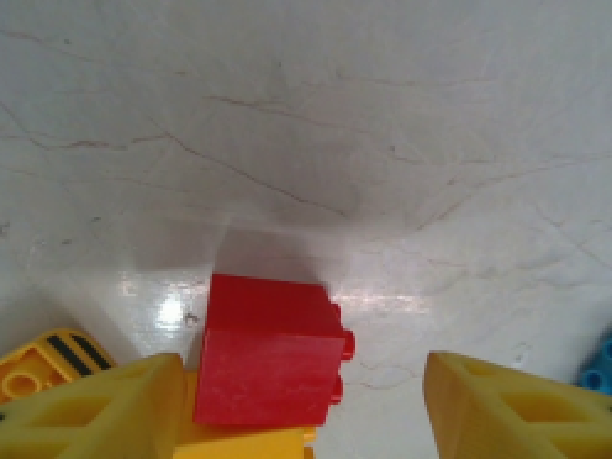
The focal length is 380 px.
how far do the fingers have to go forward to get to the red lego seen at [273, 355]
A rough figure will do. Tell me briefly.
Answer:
The red lego seen at [273, 355]: 7 millimetres.
